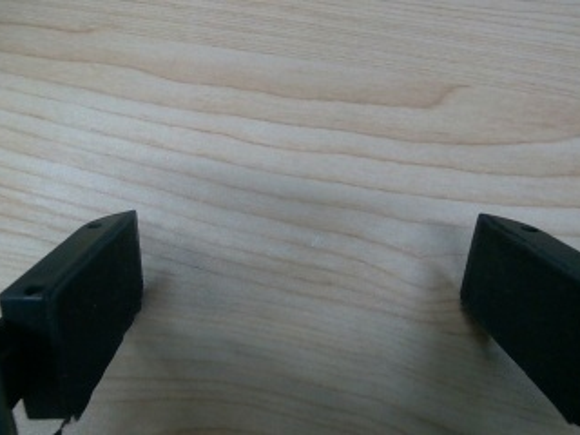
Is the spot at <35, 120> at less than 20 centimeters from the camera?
Yes.
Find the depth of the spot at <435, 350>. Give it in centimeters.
10 centimeters.
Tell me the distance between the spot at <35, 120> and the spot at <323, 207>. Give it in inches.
4 inches.
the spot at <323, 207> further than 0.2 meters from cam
No.
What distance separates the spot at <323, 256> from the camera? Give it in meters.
0.11 meters.
